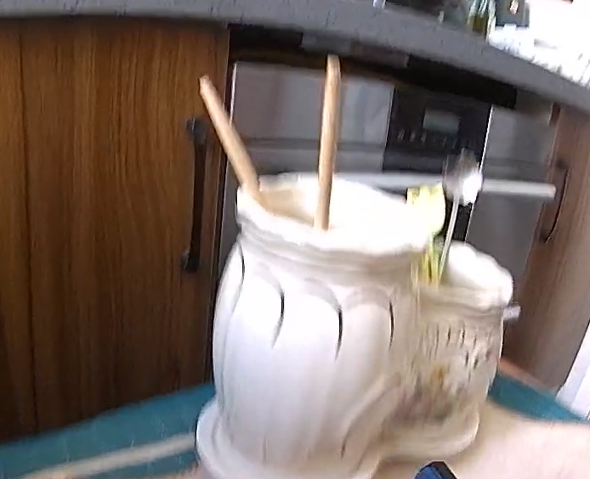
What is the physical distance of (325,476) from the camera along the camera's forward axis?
235 mm

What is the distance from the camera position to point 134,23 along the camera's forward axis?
40.5 centimetres

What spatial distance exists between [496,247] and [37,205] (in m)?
0.666

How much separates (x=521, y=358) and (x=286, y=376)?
94.4 cm

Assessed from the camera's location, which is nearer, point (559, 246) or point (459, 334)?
point (459, 334)

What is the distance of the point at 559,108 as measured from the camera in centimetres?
79.0

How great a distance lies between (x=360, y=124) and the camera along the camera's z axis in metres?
0.572

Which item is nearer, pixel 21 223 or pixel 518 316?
pixel 21 223

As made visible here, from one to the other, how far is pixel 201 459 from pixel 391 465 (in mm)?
117

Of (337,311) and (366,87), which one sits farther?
(366,87)

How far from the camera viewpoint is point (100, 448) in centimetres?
25.7

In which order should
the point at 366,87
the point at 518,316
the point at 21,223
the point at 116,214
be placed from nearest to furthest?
the point at 21,223
the point at 116,214
the point at 366,87
the point at 518,316

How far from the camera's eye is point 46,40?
1.211 ft

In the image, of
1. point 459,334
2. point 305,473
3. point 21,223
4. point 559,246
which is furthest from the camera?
point 559,246

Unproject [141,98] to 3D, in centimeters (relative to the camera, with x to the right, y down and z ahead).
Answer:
(-12.8, -12.7, 43.2)

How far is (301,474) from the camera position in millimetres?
230

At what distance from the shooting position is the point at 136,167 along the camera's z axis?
450 mm

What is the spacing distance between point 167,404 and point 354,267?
179 millimetres

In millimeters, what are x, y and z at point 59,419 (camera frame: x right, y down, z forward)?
(-247, 187, 487)

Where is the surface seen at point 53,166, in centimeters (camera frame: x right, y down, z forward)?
(-20.0, -6.7, 40.7)

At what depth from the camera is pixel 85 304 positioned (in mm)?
464

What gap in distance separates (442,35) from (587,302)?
34.12 inches

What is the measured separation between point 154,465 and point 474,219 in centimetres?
61.4
